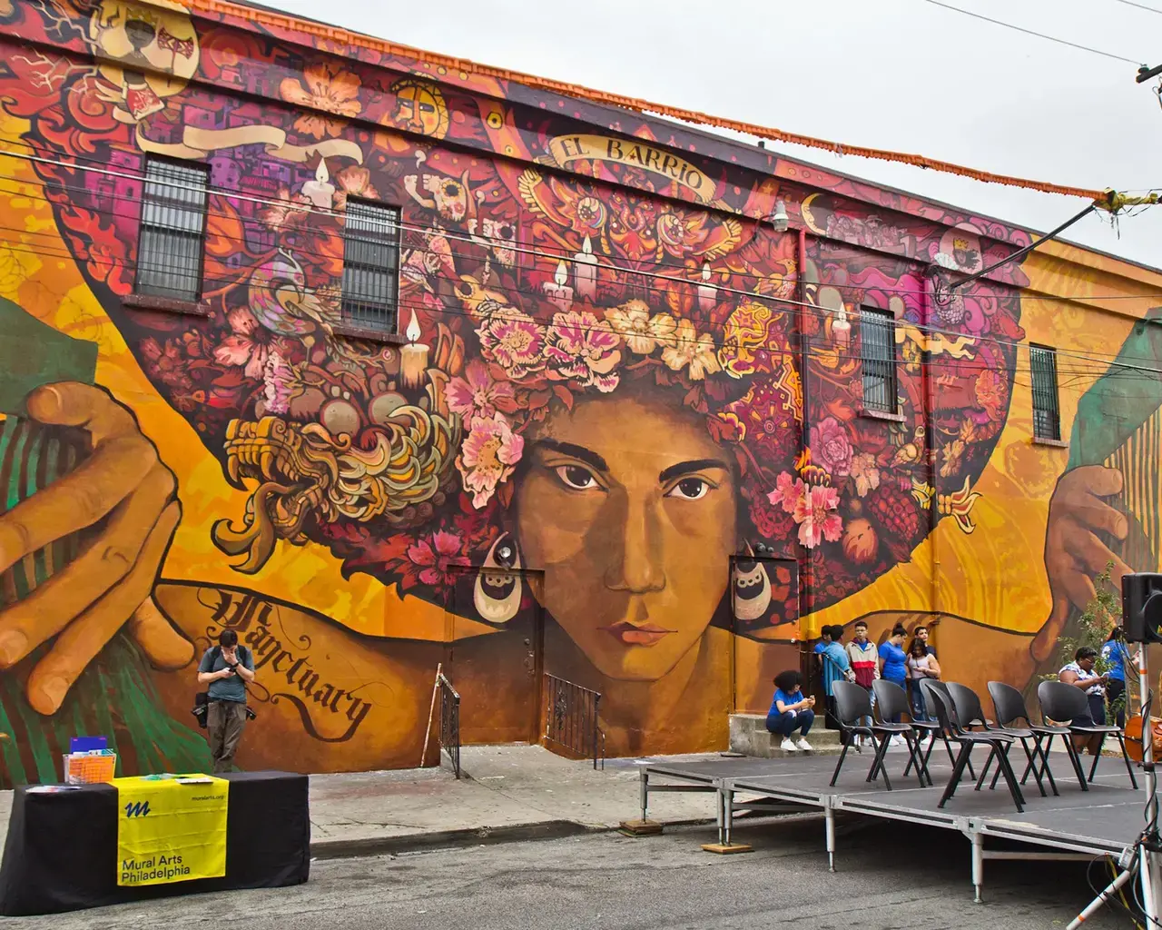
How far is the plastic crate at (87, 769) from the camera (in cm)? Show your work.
Endpoints: (64, 768), (116, 765)
Real span ≈ 36.4 cm
Span in the image = sqrt((116 - 64)^2 + (768 - 765)^2) = 52 px
Focal length ≈ 1070 px
Depth = focal length * real span / span in the image = 1070 * 36.4 / 52 = 749.0 cm
